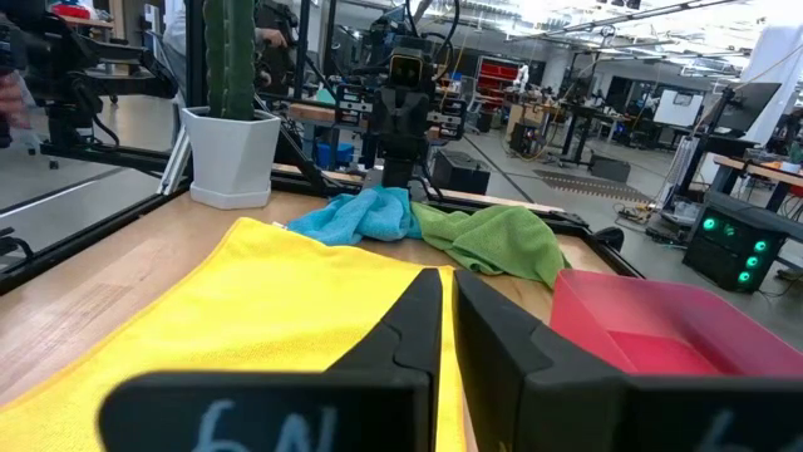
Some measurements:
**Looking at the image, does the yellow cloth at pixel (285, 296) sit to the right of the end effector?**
No.

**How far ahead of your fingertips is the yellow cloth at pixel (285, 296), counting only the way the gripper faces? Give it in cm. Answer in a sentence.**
Along the gripper's pointing direction, the yellow cloth at pixel (285, 296) lies ahead of the fingertips by 28.3 cm.

